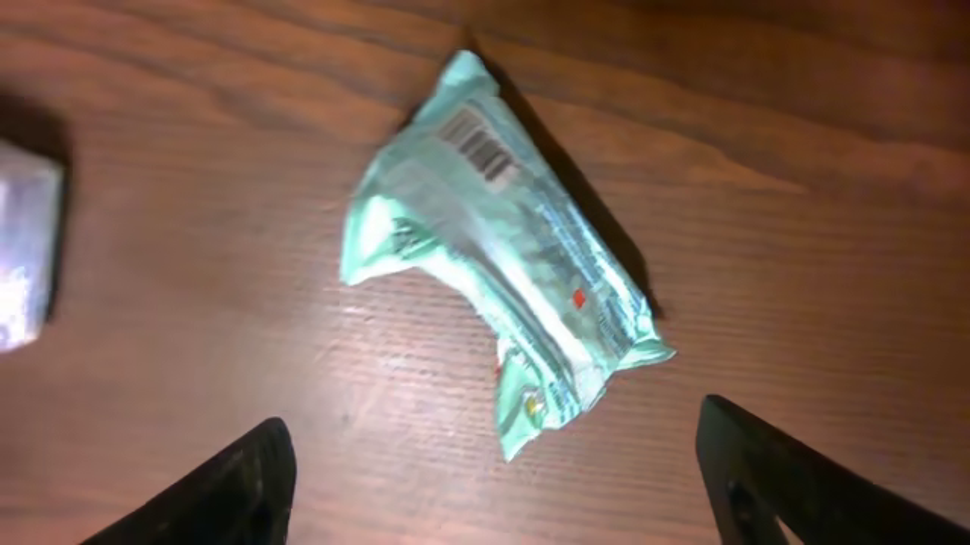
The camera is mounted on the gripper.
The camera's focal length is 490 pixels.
Question: Should the gripper go up or down in the frame to retreat from the green packet?
Options: down | up
Answer: down

Question: If the gripper has to get away from the small barcode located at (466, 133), which way should it move vertically in the image, down or up?
Options: up | down
Answer: down

Question: Is 90 mm of forward travel too little to carry the fingertips to the point where they line up with the green packet?
Options: No | Yes
Answer: No

